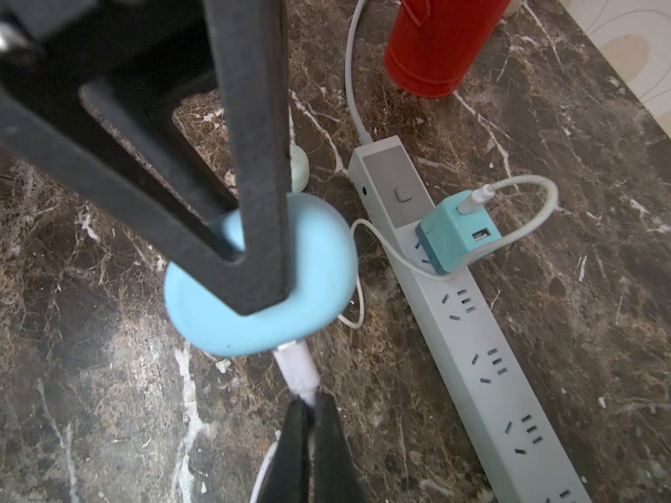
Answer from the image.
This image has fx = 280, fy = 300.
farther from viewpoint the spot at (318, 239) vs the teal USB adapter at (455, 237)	the teal USB adapter at (455, 237)
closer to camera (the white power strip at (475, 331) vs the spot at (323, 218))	the spot at (323, 218)
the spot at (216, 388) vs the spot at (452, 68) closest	the spot at (216, 388)
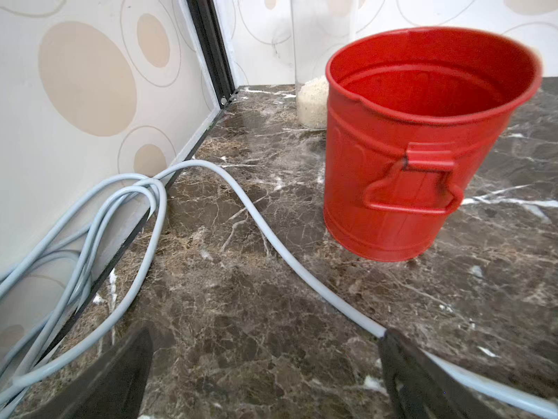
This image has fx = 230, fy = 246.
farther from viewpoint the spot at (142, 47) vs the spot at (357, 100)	the spot at (142, 47)
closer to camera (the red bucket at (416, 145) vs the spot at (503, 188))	the red bucket at (416, 145)
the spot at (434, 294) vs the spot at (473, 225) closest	the spot at (434, 294)
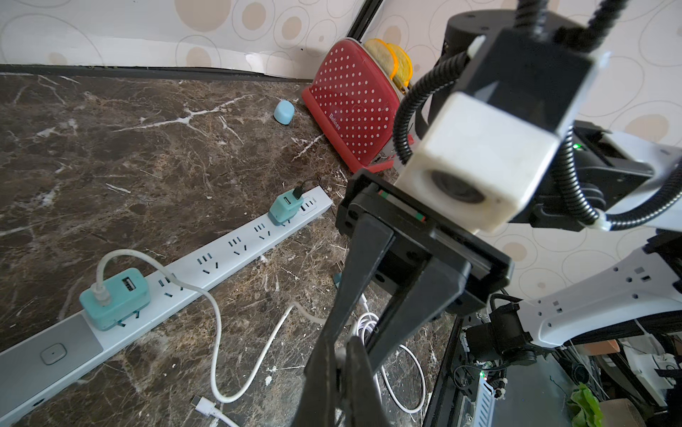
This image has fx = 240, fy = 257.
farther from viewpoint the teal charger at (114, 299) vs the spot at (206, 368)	the spot at (206, 368)
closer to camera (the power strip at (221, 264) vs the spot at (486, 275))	the spot at (486, 275)
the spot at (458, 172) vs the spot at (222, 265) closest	the spot at (458, 172)
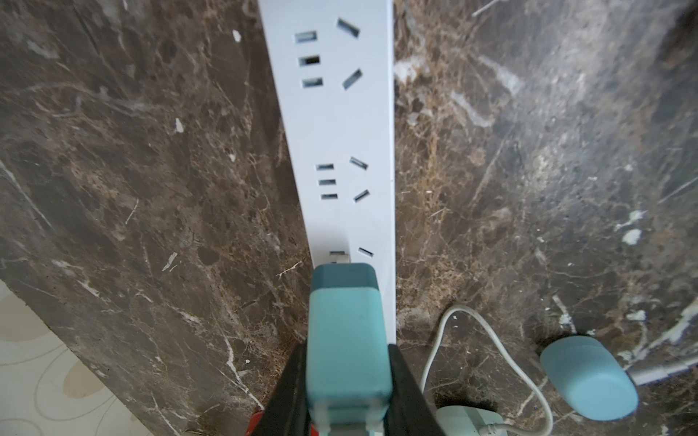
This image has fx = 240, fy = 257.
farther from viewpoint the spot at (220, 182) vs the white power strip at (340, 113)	the spot at (220, 182)
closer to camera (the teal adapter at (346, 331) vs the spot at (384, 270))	the teal adapter at (346, 331)
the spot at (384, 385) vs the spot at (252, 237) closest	the spot at (384, 385)
